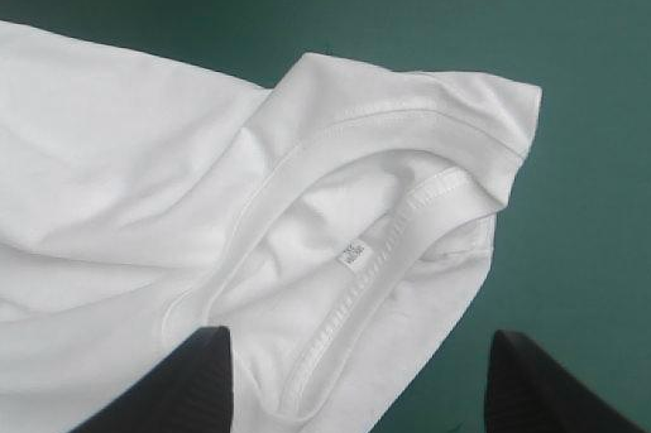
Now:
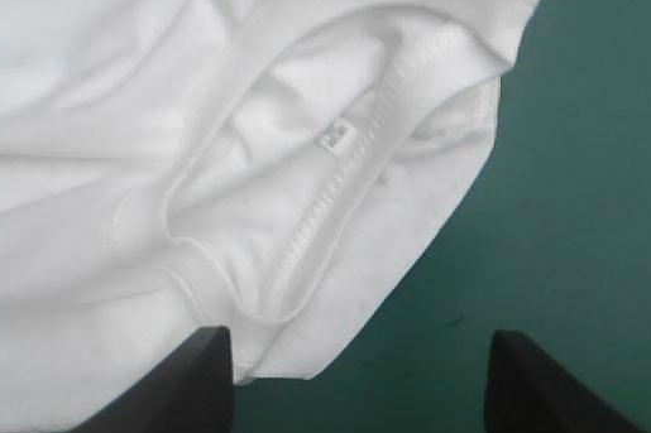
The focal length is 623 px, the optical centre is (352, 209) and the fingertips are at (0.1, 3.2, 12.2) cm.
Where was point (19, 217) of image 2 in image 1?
[77, 316]
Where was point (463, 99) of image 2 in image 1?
[464, 229]
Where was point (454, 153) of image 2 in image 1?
[455, 274]
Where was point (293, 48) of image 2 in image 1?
[322, 180]
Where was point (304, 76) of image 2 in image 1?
[329, 203]
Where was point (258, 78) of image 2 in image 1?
[291, 204]
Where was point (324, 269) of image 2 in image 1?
[339, 374]
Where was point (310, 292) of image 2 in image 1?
[325, 395]
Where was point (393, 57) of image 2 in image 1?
[405, 192]
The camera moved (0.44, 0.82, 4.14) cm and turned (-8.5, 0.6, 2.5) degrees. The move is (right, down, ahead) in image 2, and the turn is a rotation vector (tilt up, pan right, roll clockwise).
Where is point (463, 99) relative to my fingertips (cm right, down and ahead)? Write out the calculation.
Same point in image 1: (464, 229)
Lens distortion: small
Without the rotation = (464, 229) rotated by (8.5, -0.6, -2.5) degrees = (457, 132)
Disparity in y = 132 - 99 = 33 px
Pixels from centre = 132 - 209 = -77 px
Depth = (focal length × move down - pixels from centre × move ahead) / disparity = (623 × 0.82 - (-77) × 4.14) / 33 = (510.86 - (-318.78)) / 33 = 829.64 / 33 = 25.1 cm
Right of the camera = (x - centre x) × depth / focal length = (463 - 352) × 25.1 / 623 = 4.5 cm
Down from the camera = (y - centre y) × depth / focal length = (99 - 209) × 25.1 / 623 = -4.4 cm
From the fingertips = (right, down, depth) - fingertips = (4.5, -4.4, 25.1) - (0.1, 3.2, 12.2) = (4.4, -7.6, 12.9) cm
Would the fingertips close on that exact spot? no
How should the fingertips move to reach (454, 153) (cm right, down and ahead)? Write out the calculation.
Same point in image 1: (455, 274)
Lens distortion: small
Without the rotation = (455, 274) rotated by (8.5, -0.6, -2.5) degrees = (449, 177)
Disparity in y = 177 - 153 = 24 px
Pixels from centre = 177 - 209 = -32 px
Depth = (focal length × move down - pixels from centre × move ahead) / disparity = (623 × 0.82 - (-32) × 4.14) / 24 = (510.86 - (-132.48)) / 24 = 643.34 / 24 = 26.8 cm
Right of the camera = (x - centre x) × depth / focal length = (454 - 352) × 26.8 / 623 = 4.4 cm
Down from the camera = (y - centre y) × depth / focal length = (153 - 209) × 26.8 / 623 = -2.4 cm
From the fingertips = (right, down, depth) - fingertips = (4.4, -2.4, 26.8) - (0.1, 3.2, 12.2) = (4.3, -5.6, 14.6) cm
Would the fingertips close on that exact spot? no
